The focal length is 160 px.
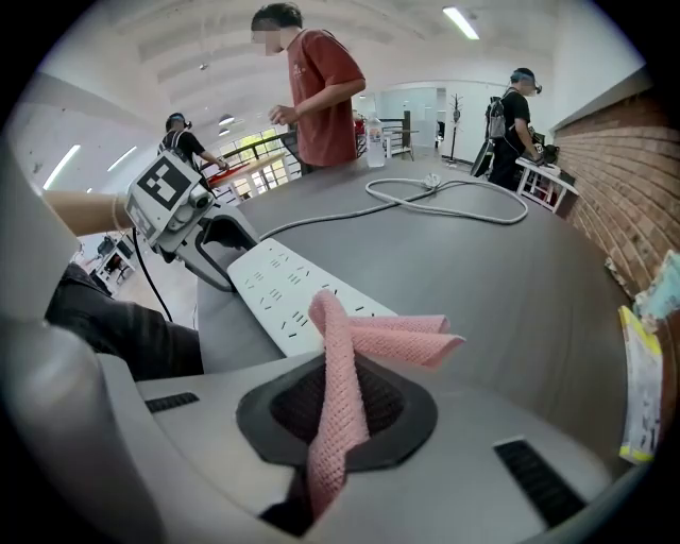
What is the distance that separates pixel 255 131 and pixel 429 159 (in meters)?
4.782

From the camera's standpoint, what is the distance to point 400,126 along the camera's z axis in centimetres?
365.0

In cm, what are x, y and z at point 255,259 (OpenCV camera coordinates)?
(-12.1, -1.3, 20.5)

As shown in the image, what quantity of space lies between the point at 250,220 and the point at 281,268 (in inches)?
11.28

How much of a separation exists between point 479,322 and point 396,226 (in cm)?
18.8

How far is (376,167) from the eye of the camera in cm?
54.1

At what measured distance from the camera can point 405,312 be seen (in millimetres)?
156

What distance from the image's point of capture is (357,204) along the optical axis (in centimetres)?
33.7

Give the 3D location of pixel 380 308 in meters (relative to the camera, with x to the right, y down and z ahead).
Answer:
(0.034, 0.035, 0.139)

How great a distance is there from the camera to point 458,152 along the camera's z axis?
10.660 ft

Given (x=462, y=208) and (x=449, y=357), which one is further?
(x=462, y=208)

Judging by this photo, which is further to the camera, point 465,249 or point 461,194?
point 461,194

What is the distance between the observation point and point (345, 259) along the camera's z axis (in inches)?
8.73

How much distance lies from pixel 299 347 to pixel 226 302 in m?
0.146

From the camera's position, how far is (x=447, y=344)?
102 millimetres

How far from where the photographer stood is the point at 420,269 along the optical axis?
192 mm

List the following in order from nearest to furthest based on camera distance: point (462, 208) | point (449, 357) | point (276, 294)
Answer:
1. point (449, 357)
2. point (276, 294)
3. point (462, 208)
